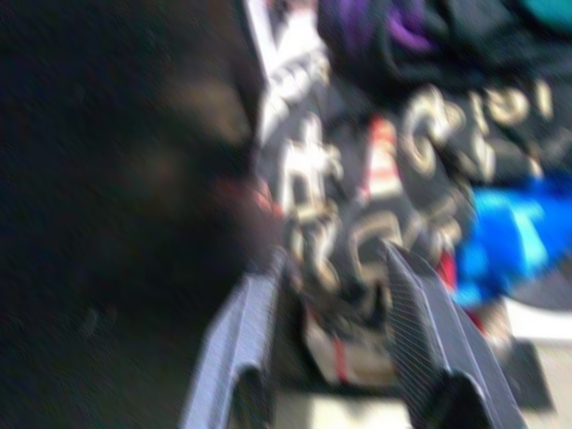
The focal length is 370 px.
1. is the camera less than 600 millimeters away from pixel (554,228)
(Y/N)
Y.
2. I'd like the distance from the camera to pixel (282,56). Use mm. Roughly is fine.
391
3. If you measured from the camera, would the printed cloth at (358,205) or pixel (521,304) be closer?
printed cloth at (358,205)
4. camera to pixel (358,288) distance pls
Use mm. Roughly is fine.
259
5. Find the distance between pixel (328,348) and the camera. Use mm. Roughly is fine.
593
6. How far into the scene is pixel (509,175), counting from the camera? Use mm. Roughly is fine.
241
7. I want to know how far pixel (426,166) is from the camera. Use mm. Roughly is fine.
241
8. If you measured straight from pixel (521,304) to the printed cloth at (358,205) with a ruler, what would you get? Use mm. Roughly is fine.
708
